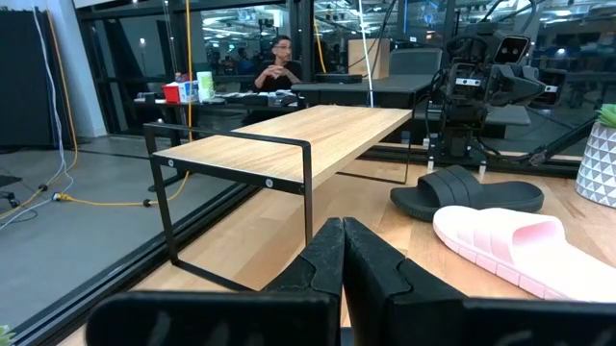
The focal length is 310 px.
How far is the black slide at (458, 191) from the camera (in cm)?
50.7
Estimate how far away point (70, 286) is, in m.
1.54
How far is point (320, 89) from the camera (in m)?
1.10
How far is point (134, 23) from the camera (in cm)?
327.3
